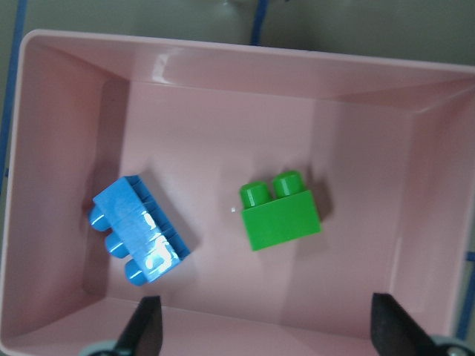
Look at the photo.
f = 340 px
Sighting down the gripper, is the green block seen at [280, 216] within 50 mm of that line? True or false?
true
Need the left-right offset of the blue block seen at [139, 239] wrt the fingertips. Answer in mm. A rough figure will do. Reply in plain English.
For the fingers to line up with the blue block seen at [139, 239], the hand should shift 103 mm left.
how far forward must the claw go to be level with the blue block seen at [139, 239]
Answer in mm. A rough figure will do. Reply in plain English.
The approach depth from the fingertips to the blue block seen at [139, 239] is about 154 mm.
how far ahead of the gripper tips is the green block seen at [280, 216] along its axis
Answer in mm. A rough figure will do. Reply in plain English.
In the gripper's forward direction, the gap from the tips to the green block seen at [280, 216] measures 144 mm.
